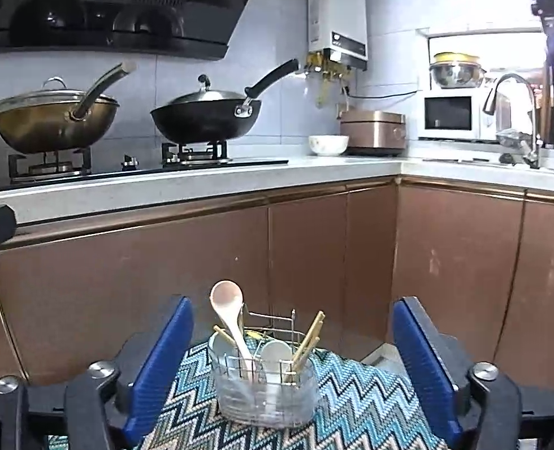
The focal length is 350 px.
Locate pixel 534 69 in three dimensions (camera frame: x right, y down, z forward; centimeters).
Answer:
(114.4, -68.3, 112.5)

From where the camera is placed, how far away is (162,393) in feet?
0.307

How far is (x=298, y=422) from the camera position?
1.470 ft

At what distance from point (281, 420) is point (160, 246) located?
1.176ft

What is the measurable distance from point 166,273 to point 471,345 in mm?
1033

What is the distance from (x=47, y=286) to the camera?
46.4cm

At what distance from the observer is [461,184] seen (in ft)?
3.268

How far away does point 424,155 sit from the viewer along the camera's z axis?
5.254 feet

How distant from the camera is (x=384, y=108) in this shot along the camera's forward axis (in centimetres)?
171.3

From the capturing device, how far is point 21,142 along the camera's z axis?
1.936 feet

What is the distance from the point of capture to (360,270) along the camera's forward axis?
1078 mm

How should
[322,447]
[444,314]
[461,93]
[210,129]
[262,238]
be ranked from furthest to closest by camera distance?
[461,93], [444,314], [210,129], [262,238], [322,447]

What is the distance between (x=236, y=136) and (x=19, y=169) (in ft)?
1.944

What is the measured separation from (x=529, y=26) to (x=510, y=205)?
3.194ft

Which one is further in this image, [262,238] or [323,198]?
[323,198]

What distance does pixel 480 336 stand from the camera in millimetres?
1007

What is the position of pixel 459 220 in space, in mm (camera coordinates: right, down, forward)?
(590, -9, 1019)

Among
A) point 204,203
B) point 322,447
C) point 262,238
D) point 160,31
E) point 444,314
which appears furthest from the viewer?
point 444,314

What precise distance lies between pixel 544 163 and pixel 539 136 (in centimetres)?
13.0

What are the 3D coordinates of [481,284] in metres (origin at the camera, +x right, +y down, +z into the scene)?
(0.666, 0.202, 0.988)

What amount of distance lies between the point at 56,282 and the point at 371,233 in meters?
0.897

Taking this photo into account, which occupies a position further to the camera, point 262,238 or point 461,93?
point 461,93

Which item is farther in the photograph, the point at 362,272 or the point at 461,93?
the point at 461,93
